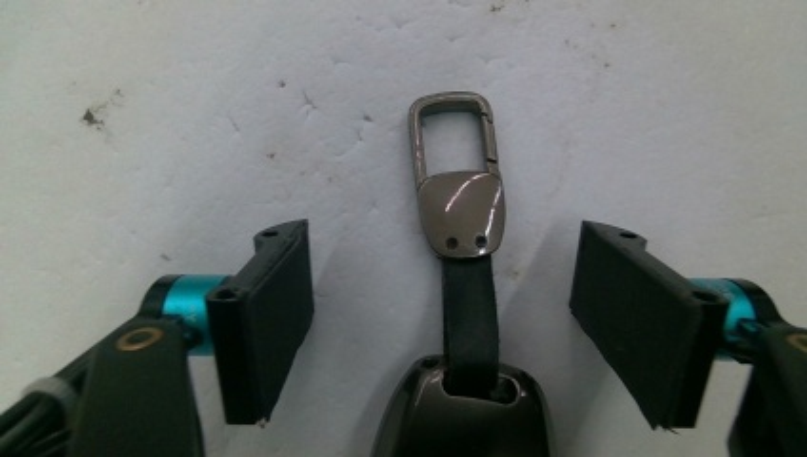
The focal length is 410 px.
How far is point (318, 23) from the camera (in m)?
0.11
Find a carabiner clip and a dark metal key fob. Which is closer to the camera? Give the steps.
Carabiner clip: pixel (457, 162), depth ≈ 10.9 cm
Dark metal key fob: pixel (461, 419), depth ≈ 8.5 cm
Compare the depths: 8.5 < 10.9
Closer: dark metal key fob
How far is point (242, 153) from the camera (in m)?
0.11
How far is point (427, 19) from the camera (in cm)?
11.4
